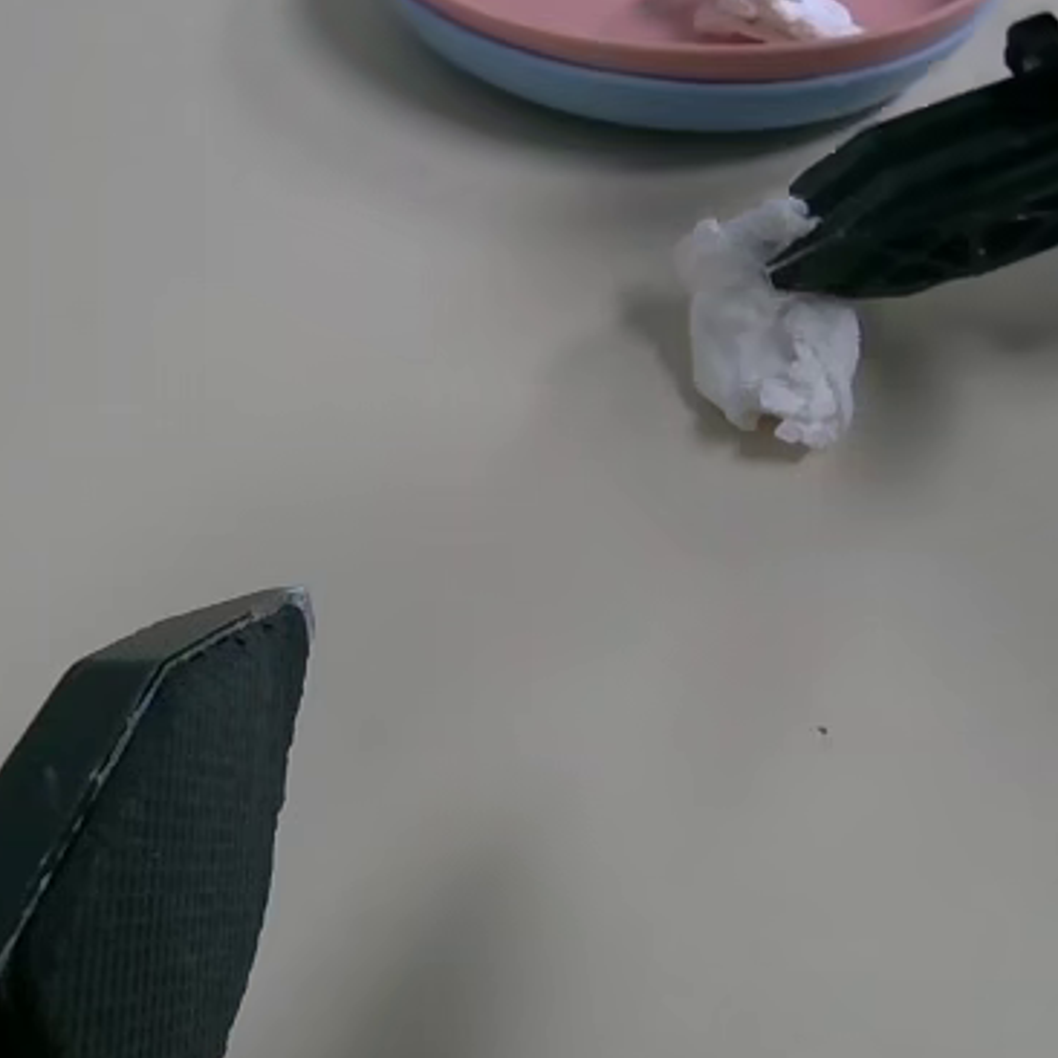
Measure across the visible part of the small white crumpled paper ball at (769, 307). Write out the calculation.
Real size ≈ 4.9 cm
Endpoints: (756, 207), (788, 445)
Size in the image = √((788 − 756)² + (445 − 207)²) = 240 px
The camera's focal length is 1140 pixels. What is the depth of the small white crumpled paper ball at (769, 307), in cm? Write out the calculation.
Distance from the camera = focal length × real size ÷ size in the image = 1140 × 4.9 ÷ 240 = 23.3 cm
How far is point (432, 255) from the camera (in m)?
0.27
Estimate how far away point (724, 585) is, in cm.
20.9
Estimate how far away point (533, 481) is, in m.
0.22
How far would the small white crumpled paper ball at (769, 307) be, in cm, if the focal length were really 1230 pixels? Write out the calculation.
Distance from the camera = focal length × real size ÷ size in the image = 1230 × 4.9 ÷ 240 = 25.1 cm
